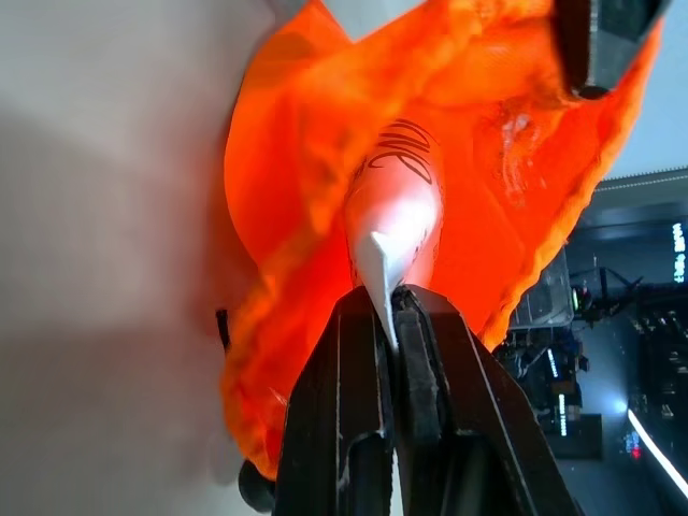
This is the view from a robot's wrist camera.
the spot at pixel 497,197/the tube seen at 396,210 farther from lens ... spot at pixel 497,197
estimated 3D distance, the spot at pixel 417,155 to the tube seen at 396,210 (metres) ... 0.018
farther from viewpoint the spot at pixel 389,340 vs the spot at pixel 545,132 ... spot at pixel 545,132
